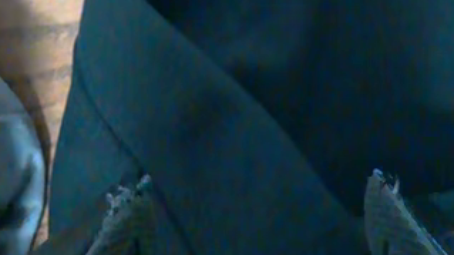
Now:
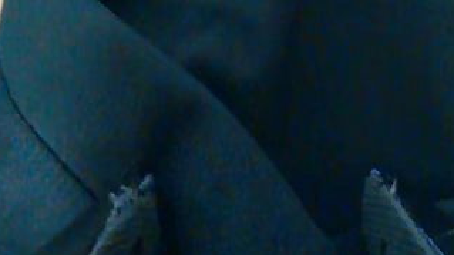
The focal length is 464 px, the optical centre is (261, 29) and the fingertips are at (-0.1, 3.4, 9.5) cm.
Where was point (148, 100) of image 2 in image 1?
[191, 94]
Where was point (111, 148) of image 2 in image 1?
[160, 134]
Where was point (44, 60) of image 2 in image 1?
[113, 61]
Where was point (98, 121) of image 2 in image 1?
[152, 111]
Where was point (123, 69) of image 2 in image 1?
[171, 68]
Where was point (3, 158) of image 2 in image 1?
[79, 141]
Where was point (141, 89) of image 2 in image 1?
[185, 85]
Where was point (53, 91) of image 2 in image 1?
[118, 87]
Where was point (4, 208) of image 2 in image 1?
[79, 182]
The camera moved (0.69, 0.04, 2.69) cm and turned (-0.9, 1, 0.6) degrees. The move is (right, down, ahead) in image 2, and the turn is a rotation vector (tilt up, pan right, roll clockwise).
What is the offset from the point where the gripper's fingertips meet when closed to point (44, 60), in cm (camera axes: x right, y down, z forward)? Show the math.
Same point in image 1: (113, 61)
Lens distortion: small
Without the rotation = (113, 61) rotated by (0.9, -1, -0.6) degrees = (104, 55)
Shift in x = 104 - 44 = 60 px
Pixels from centre = 104 - 261 = -157 px
Depth = (focal length * move right - pixels from centre * move ahead) / shift = (464 * 0.69 - (-157) * 2.69) / 60 = (320.16 - (-422.33)) / 60 = 742.49 / 60 = 12.4 cm
Right of the camera = (x - centre x) * depth / focal length = (44 - 261) * 12.4 / 464 = -5.8 cm
Down from the camera = (y - centre y) * depth / focal length = (60 - 29) * 12.4 / 464 = 0.8 cm
From the fingertips = (right, down, depth) - fingertips = (-5.8, 0.8, 12.4) - (-0.1, 3.4, 9.5) = (-5.7, -2.6, 2.9) cm
Between the fingers? no
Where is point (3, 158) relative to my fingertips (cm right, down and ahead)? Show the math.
Same point in image 1: (79, 141)
Lens distortion: small
Without the rotation = (79, 141) rotated by (0.9, -1, -0.6) degrees = (71, 136)
Shift in x = 71 - 3 = 68 px
Pixels from centre = 71 - 261 = -190 px
Depth = (focal length * move right - pixels from centre * move ahead) / shift = (464 * 0.69 - (-190) * 2.69) / 68 = (320.16 - (-511.1)) / 68 = 831.26 / 68 = 12.2 cm
Right of the camera = (x - centre x) * depth / focal length = (3 - 261) * 12.2 / 464 = -6.8 cm
Down from the camera = (y - centre y) * depth / focal length = (158 - 29) * 12.2 / 464 = 3.4 cm
From the fingertips = (right, down, depth) - fingertips = (-6.8, 3.4, 12.2) - (-0.1, 3.4, 9.5) = (-6.7, 0.0, 2.7) cm
Between the fingers? no
